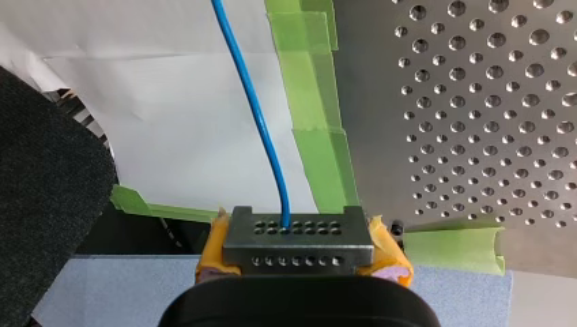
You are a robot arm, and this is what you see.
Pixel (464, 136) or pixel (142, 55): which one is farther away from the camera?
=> Pixel (142, 55)
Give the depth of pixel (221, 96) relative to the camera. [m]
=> Around 0.332 m
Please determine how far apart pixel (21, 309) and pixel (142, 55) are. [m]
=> Around 0.276 m
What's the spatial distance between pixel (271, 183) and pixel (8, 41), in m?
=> Around 0.295 m
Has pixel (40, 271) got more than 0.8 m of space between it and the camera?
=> Nope
